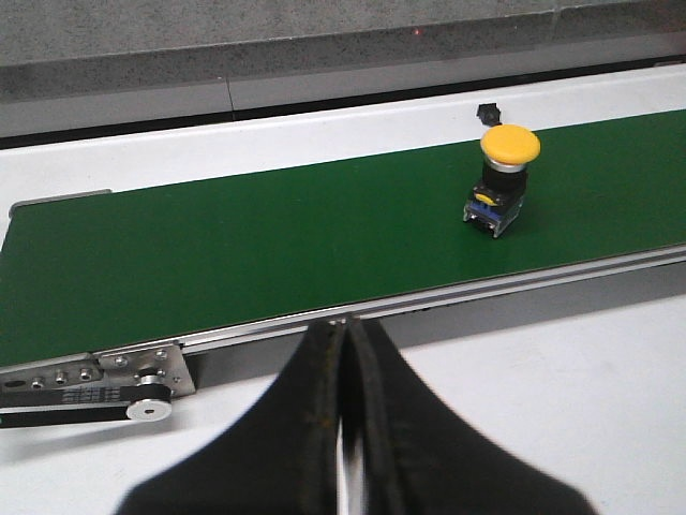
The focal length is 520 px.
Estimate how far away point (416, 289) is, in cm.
35.9
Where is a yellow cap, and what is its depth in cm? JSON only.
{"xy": [506, 144], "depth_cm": 34.2}
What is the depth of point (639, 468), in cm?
34.2
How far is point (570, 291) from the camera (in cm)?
44.0
